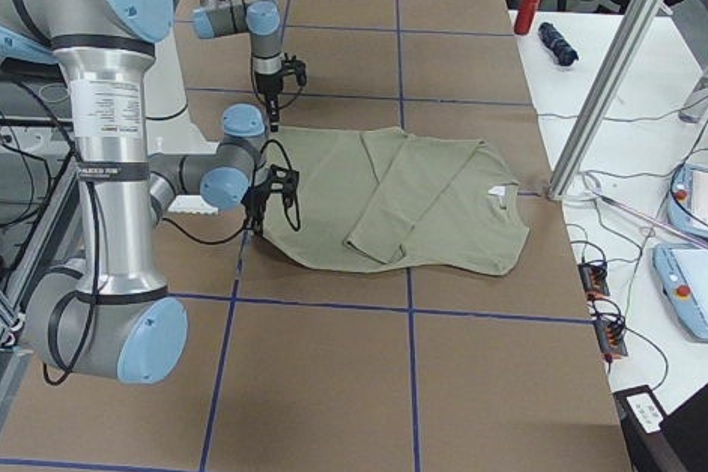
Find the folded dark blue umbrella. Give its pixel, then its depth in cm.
(564, 53), 197.7 cm
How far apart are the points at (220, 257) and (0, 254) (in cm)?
141.6
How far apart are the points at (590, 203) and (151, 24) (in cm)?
137.0
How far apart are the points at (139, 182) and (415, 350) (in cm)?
70.4
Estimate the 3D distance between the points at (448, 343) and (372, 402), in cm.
22.3
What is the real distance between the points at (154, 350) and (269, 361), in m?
0.470
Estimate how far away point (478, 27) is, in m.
1.951
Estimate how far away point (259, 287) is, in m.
1.271
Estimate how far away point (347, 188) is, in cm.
146.3
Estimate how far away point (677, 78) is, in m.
1.960
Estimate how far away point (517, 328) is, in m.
1.218
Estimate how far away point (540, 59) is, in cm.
201.5
